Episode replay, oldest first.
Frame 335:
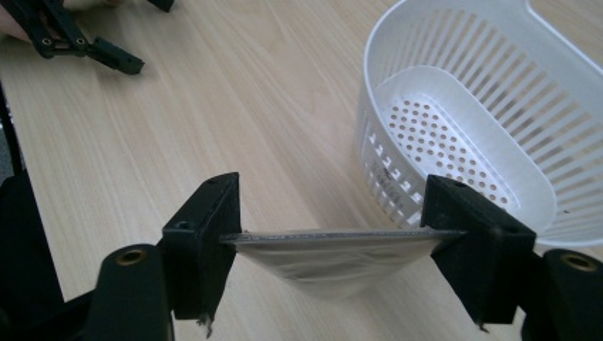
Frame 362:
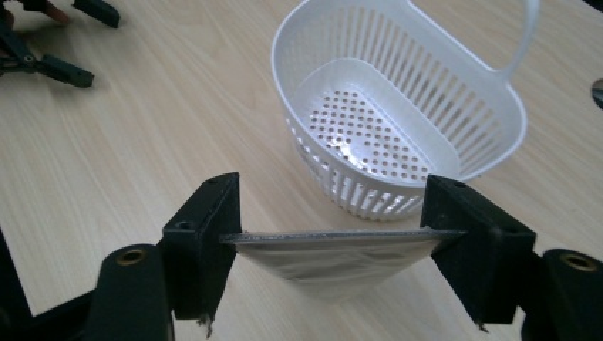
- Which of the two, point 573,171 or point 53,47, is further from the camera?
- point 53,47
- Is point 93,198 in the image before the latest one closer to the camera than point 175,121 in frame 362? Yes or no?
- yes
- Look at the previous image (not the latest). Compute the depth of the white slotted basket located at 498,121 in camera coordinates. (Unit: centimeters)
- about 22.6 centimeters
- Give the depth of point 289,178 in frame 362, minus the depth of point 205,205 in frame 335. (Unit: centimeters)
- 19.2 centimeters
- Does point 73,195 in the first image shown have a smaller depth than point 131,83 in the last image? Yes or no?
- yes
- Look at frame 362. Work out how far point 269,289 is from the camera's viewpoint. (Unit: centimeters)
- about 23.6 centimeters
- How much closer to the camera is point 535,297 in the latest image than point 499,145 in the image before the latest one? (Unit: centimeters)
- 16.8 centimeters
